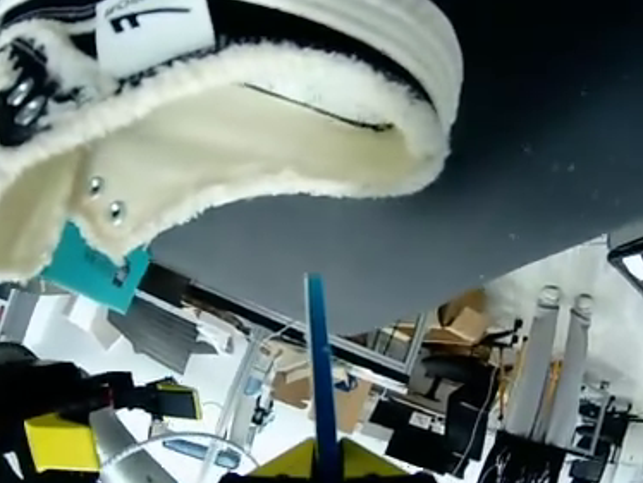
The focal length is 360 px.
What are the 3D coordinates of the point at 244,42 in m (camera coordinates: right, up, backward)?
(-0.020, 0.054, -0.085)

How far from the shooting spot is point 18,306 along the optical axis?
2.735 metres

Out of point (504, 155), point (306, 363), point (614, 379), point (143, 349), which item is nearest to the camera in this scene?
point (504, 155)

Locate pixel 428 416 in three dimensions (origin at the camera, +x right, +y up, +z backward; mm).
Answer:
(923, -1457, -2699)

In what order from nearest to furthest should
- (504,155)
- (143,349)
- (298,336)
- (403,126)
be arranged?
(403,126), (504,155), (298,336), (143,349)

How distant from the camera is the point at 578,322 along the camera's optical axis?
1415 millimetres

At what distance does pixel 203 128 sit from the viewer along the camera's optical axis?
0.483 feet

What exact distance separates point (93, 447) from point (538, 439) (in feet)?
5.148

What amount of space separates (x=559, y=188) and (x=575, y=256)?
4.909ft

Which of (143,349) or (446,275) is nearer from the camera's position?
(446,275)

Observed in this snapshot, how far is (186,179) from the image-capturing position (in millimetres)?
141

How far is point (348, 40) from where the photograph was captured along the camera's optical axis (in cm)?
8.8

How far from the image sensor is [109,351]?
9.584ft

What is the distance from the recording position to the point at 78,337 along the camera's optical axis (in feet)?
9.567

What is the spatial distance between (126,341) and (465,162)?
3530 mm

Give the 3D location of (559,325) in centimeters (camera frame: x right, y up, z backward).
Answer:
(125.8, -39.2, -156.6)

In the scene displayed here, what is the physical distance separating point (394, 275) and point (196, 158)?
230 millimetres

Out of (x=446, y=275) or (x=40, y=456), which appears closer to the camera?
(x=40, y=456)

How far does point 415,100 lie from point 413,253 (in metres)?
0.192

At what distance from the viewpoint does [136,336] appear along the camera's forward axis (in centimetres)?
284.2

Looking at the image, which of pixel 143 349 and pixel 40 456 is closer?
pixel 40 456

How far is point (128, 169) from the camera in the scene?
143 millimetres

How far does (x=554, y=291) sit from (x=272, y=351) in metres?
1.415
